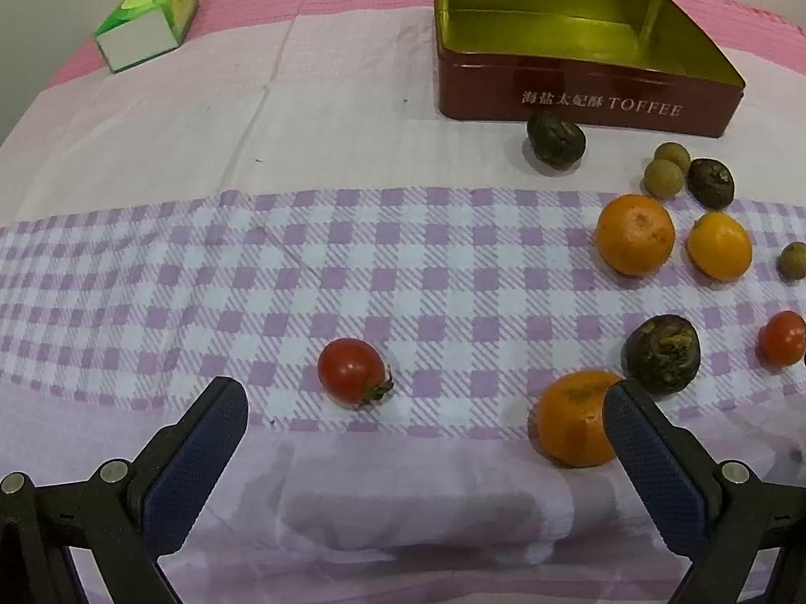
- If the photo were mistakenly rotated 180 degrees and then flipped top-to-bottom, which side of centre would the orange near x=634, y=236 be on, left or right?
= left
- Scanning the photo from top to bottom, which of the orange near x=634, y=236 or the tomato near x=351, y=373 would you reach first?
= the orange
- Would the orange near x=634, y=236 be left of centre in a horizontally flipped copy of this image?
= yes
